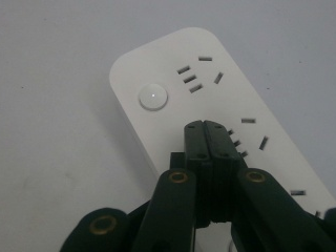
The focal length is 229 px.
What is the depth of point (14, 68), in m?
0.151
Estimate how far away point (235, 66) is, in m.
0.128
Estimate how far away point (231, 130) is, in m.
0.116
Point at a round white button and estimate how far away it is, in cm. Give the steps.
Pixel: (152, 98)
Edge pixels: (139, 97), (167, 97)
Span in the image = 167 − 139 = 28 px
True span ≈ 1.4 cm
Distance from the camera = focal length × true span ÷ span in the image = 229 × 1.4 ÷ 28 = 11.4 cm
